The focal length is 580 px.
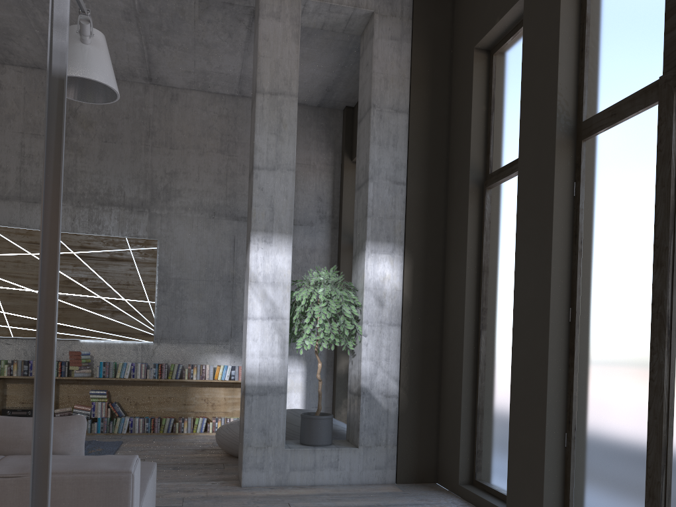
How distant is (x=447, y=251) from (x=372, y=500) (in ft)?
8.50

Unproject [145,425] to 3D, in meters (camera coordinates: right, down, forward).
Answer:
(-2.74, 2.44, 8.02)

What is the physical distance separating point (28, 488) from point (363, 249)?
13.1 ft

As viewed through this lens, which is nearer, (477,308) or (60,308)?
(477,308)

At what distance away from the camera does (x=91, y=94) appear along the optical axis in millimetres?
4159

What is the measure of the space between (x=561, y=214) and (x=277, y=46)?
10.6ft

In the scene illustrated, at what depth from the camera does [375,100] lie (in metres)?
6.12

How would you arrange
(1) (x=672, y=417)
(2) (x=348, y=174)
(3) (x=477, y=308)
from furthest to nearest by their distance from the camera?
(2) (x=348, y=174)
(3) (x=477, y=308)
(1) (x=672, y=417)

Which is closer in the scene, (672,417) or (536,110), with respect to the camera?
(672,417)

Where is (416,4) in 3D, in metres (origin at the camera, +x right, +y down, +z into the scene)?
(0.80, -2.51, 6.37)

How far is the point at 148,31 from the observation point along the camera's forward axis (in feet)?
24.8

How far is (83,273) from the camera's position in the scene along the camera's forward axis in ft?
27.5

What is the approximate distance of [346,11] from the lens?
20.6 feet

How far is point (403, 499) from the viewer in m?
5.03

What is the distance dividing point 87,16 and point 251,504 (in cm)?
375

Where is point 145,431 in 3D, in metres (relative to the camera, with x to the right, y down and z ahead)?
(-2.74, 2.52, 8.00)

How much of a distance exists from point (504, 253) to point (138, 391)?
573 centimetres

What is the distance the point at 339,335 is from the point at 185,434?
3.55 metres

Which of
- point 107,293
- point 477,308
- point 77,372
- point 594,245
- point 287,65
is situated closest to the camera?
point 594,245

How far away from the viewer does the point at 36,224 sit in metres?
8.36

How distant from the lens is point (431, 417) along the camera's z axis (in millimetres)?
5792

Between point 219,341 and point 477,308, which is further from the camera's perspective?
point 219,341

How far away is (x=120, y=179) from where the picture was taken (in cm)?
872
